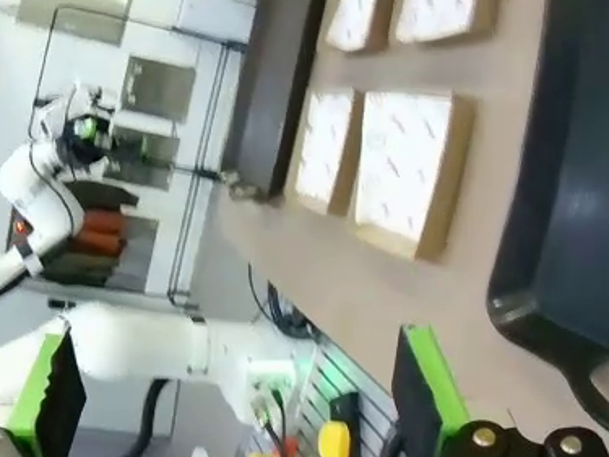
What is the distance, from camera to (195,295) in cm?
434.9

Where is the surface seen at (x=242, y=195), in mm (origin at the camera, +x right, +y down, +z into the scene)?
(-101, -53, 969)

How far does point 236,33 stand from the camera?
416.9 centimetres

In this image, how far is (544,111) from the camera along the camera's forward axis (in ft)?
1.233

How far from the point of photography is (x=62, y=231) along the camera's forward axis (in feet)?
3.328

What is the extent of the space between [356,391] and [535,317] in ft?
1.677

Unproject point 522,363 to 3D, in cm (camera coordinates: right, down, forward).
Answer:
(15.3, 9.5, 38.9)

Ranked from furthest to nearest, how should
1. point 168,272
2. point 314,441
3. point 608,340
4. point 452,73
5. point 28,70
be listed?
point 168,272, point 28,70, point 314,441, point 452,73, point 608,340

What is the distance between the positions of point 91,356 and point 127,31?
11.658 feet

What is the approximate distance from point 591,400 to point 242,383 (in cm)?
76.0

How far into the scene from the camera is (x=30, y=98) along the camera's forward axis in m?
3.752

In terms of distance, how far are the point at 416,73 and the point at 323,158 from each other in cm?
16.6

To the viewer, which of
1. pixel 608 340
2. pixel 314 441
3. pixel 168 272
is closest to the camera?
pixel 608 340

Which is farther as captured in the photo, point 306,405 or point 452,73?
point 306,405

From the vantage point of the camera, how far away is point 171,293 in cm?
438.2

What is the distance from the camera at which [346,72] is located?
719 millimetres

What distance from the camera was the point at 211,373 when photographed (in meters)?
0.979

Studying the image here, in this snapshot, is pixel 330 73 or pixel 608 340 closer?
pixel 608 340

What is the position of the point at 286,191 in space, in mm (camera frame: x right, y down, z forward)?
(-25, -52, 832)

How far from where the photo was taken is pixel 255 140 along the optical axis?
970mm

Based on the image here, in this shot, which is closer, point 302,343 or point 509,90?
point 509,90

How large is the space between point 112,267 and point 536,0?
13.155 ft

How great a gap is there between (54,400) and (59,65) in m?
4.195
